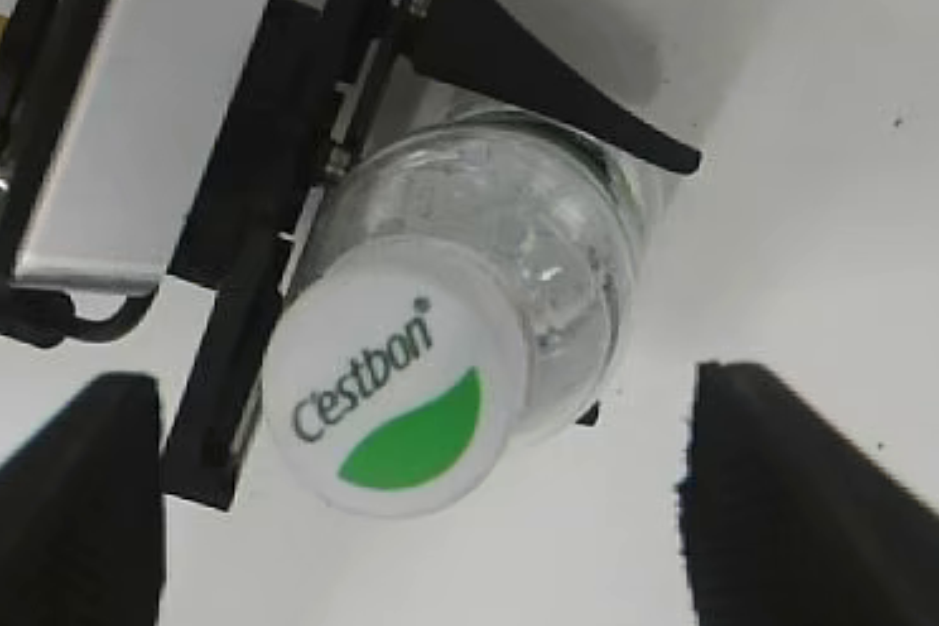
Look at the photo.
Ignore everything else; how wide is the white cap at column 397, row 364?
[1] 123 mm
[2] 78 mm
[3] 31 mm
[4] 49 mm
3
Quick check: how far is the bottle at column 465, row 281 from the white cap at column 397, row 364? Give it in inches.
0.5 in.
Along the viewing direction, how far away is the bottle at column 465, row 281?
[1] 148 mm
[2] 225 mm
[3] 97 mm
1
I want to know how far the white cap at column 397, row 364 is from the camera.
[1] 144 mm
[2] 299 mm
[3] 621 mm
1
